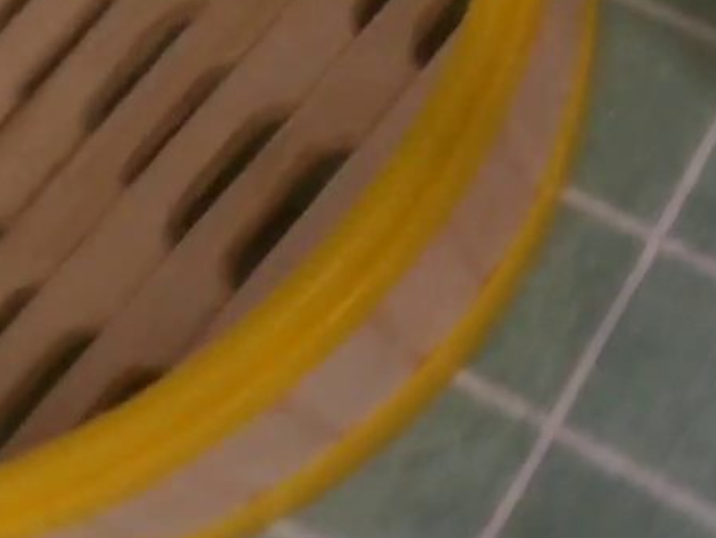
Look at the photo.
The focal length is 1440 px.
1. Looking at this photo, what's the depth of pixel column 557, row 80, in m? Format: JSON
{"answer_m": 0.251}
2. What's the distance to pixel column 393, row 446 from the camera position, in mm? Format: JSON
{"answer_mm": 271}
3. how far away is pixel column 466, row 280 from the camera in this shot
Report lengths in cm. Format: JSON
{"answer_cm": 25.0}
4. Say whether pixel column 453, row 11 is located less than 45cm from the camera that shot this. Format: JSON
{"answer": true}
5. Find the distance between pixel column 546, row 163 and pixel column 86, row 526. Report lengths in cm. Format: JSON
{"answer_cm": 10.0}
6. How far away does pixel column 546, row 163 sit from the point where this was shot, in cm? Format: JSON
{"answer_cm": 25.9}
